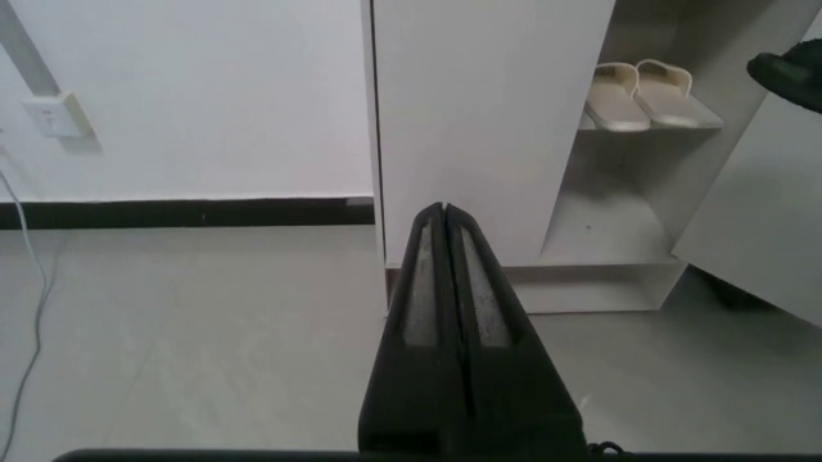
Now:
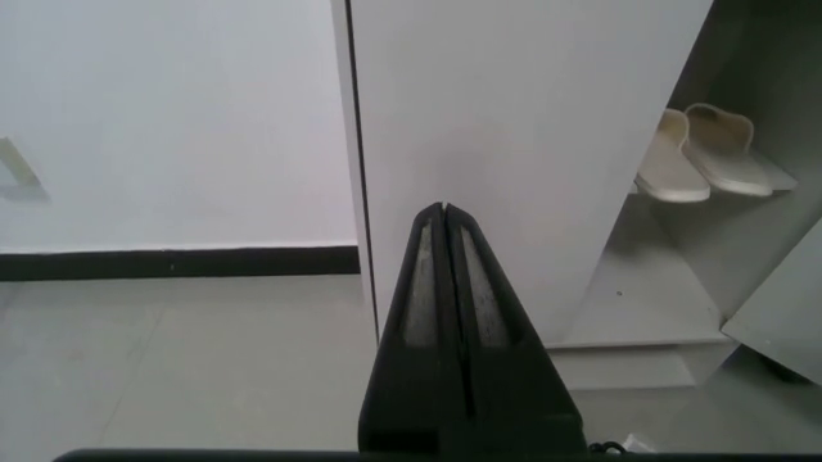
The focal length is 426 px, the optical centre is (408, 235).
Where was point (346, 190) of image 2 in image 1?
[357, 144]
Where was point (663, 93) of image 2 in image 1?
[600, 32]
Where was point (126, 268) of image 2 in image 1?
[163, 217]
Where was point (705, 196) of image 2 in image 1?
[646, 127]
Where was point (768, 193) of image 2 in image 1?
[697, 125]
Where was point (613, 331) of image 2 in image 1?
[582, 254]
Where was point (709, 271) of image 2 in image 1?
[664, 207]
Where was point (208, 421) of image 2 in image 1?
[241, 335]
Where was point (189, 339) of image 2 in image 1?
[221, 273]
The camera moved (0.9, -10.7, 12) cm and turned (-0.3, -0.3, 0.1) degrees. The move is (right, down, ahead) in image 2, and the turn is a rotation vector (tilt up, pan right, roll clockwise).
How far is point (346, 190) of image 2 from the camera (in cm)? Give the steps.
In image 1: (357, 144)
Lens distortion: small
Without the rotation = (357, 144) rotated by (0.3, 0.3, -0.1) degrees = (359, 142)
Parallax in y = 142 - 190 = -48 px
Pixels from centre = 142 - 235 = -93 px
Depth = (focal length * move down - pixels from centre * move ahead) / parallax = (426 * (-10.7) - (-93) * 12) / (-48) = (-4558.2 - (-1116)) / (-48) = -3442.2 / (-48) = 71.7 cm
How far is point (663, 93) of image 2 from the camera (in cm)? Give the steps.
In image 1: (600, 32)
Lens distortion: small
Without the rotation = (600, 32) rotated by (0.3, 0.3, -0.1) degrees = (603, 28)
Parallax in y = 28 - 93 = -65 px
Pixels from centre = 28 - 235 = -207 px
Depth = (focal length * move down - pixels from centre * move ahead) / parallax = (426 * (-10.7) - (-207) * 12) / (-65) = (-4558.2 - (-2484)) / (-65) = -2074.2 / (-65) = 31.9 cm
